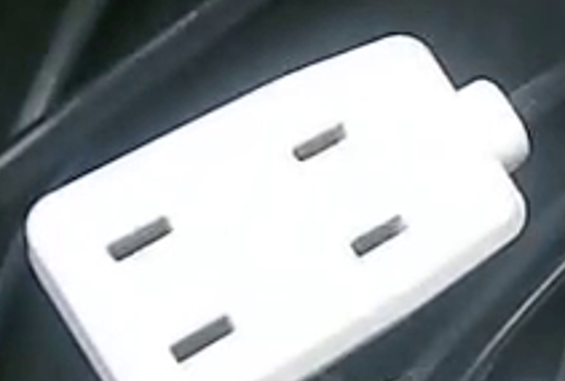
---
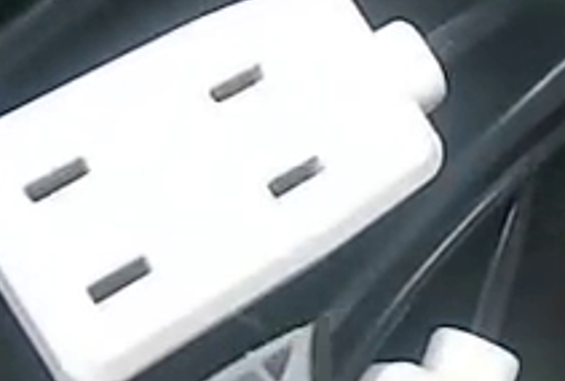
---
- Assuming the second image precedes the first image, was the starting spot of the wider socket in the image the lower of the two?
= no
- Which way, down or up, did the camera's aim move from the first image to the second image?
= down
